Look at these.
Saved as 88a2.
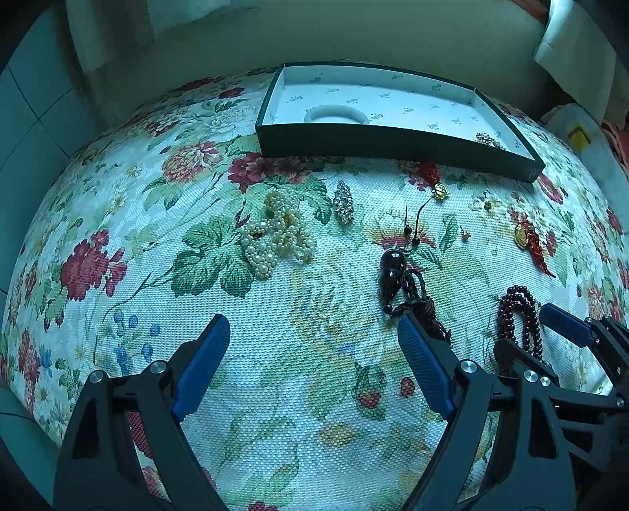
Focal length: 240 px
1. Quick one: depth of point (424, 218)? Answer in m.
0.172
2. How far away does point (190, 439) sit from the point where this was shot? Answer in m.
0.097
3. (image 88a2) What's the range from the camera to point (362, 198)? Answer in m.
0.181
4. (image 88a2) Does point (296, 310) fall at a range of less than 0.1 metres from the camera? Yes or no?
No.
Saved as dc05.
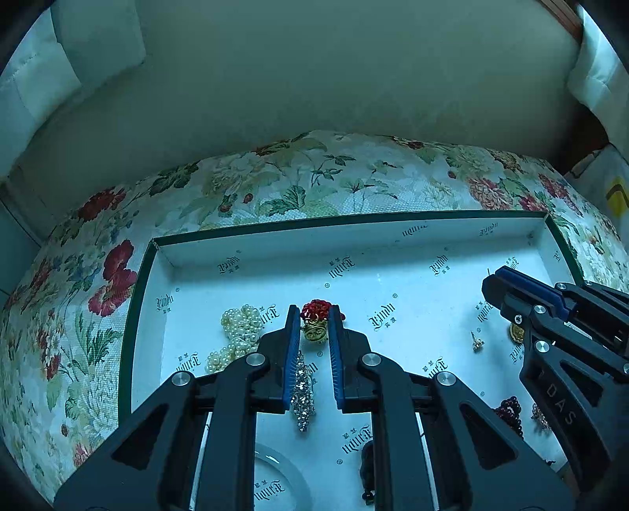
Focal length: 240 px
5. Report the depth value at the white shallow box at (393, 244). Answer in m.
0.158
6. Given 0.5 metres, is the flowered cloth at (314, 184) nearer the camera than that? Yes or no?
Yes.
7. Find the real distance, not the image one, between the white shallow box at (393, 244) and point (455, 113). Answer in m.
0.332
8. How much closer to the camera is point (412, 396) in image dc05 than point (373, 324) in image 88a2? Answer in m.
0.070
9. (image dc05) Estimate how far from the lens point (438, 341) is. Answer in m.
0.127
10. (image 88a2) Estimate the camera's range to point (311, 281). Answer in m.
0.148
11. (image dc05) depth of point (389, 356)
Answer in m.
0.125
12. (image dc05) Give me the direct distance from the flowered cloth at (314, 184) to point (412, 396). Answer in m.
0.185
